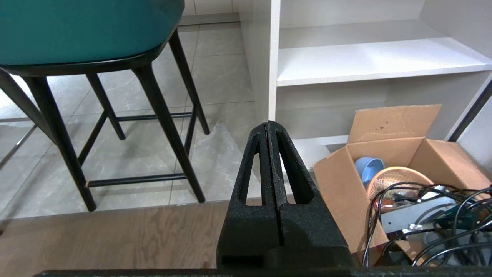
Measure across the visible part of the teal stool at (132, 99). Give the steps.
Real size ~ 67.0 cm
Opposite edges: (20, 108), (197, 94)
Apparent size = sqrt((197 - 20)**2 + (108 - 94)**2) = 178 px
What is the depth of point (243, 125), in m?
1.180
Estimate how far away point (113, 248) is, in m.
0.779
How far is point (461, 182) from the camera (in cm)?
63.3
